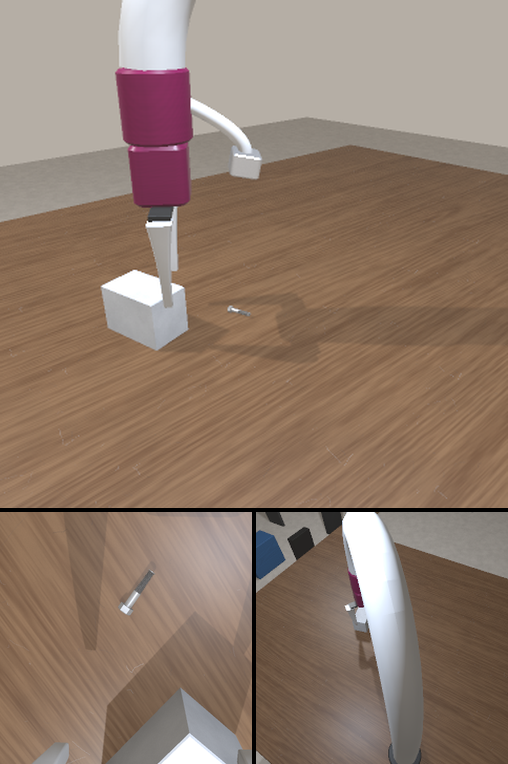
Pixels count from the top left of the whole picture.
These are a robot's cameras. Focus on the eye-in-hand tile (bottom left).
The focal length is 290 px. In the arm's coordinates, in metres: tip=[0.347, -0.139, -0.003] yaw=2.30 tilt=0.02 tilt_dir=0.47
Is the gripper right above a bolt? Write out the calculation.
Bolt: at (135, 595)
Going straight down, the gripper lands at: (154, 708)
Error right in the image ~ -0.013 m
Error up in the image ~ 0.076 m
Image right, in the arm's axes = (cos(yaw), sin(yaw)) = (cos(2.30), sin(2.30)) = (-0.666, 0.746)
Image up, in the arm's axes = (-sin(yaw), cos(yaw)) = (-0.746, -0.666)
Move = error right * image right + error up * image up = -0.013 * (-0.666, 0.746) + 0.076 * (-0.746, -0.666) = (-0.048, -0.060) m
Goal = tip + move = (0.347, -0.139) + (-0.048, -0.060) = (0.299, -0.199) m
Length of the move = sqrt((-0.048)**2 + (-0.060)**2) = 0.077 m
Lined up (within 0.02 m)? 0.077 >= 0.02, so no
